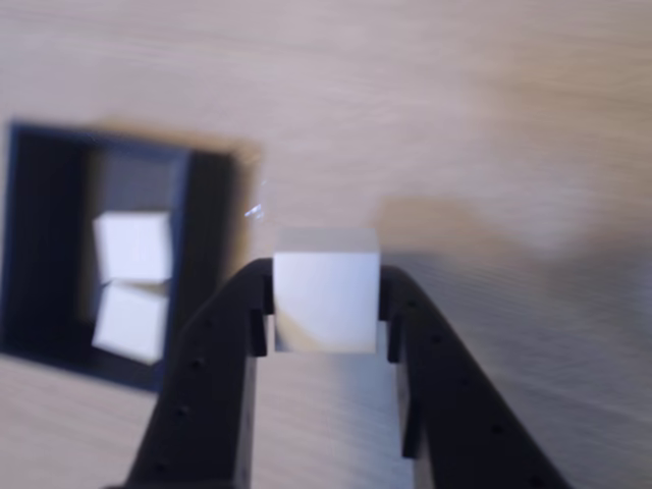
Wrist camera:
How far is pixel 398,241 from me, looking through this camera in centimetres? Just the number.
18.3
Give the pixel coordinates of the wooden table. (Use 'can't see it' if it's out of view.)
488,113
Guess how far pixel 364,100 is from the lens. Measure in centimetres. Just the number.
18.3
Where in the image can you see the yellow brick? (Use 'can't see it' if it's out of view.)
can't see it
